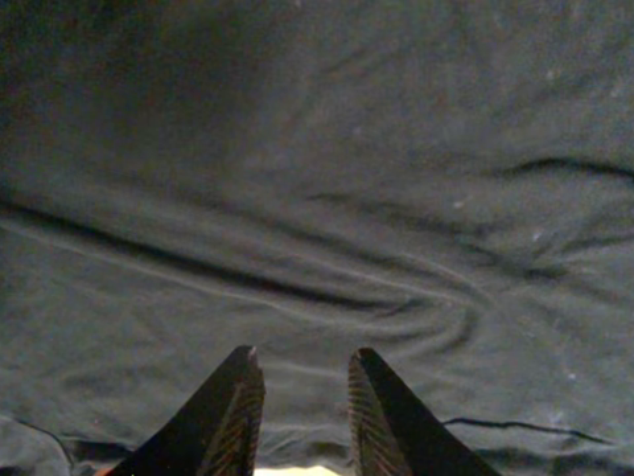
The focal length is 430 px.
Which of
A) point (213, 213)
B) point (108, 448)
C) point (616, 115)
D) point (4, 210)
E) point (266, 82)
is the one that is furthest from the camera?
point (108, 448)

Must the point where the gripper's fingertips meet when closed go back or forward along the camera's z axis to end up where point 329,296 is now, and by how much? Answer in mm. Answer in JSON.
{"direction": "forward", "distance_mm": 122}

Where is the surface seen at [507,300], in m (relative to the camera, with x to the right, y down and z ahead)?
(0.085, 0.028, 0.194)

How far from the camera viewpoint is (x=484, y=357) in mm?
203

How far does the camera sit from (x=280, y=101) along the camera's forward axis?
0.200 m

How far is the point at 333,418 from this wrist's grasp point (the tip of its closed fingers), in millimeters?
146

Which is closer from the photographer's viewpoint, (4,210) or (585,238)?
(585,238)

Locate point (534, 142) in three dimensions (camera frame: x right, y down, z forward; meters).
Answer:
(0.088, -0.039, 0.176)

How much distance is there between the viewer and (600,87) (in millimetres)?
166

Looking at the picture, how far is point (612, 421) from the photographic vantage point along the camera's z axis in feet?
0.636

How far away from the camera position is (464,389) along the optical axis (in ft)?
0.687

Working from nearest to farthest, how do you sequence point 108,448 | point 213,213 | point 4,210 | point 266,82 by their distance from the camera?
point 266,82, point 213,213, point 4,210, point 108,448

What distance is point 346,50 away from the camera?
187mm

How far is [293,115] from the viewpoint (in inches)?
7.87

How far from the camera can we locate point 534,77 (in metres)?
0.171

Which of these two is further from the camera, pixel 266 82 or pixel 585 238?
pixel 266 82

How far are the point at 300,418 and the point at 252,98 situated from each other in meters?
0.168

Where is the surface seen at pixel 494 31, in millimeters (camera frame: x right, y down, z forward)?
(70, -82, 170)

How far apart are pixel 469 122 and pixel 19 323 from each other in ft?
1.003

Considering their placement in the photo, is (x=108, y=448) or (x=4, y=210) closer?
(x=4, y=210)

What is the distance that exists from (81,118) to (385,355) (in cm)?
20.7

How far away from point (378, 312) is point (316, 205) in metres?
0.061

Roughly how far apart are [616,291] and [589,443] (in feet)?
0.243

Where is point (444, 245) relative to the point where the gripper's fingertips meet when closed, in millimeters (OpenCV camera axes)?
(61, -31, 101)

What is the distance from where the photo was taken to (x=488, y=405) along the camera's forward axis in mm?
208

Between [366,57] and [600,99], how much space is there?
0.093m

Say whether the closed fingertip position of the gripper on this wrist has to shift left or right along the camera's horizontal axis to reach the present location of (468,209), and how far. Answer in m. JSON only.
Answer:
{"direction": "right", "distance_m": 0.069}
